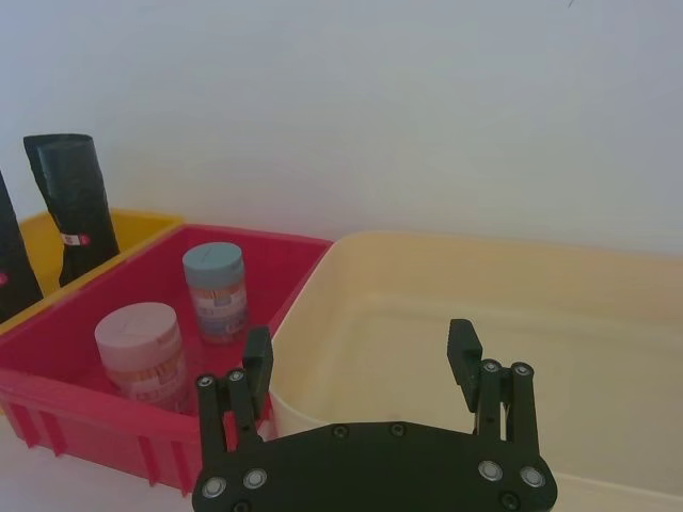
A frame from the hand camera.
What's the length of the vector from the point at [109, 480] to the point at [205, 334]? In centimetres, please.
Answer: 13.0 centimetres
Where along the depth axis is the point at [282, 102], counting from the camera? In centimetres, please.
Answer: 41.1 centimetres
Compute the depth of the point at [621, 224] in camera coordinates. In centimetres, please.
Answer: 35.8 centimetres
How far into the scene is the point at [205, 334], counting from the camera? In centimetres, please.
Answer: 36.5 centimetres
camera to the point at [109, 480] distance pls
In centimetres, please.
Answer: 26.0 centimetres
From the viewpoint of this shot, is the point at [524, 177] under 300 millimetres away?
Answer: no
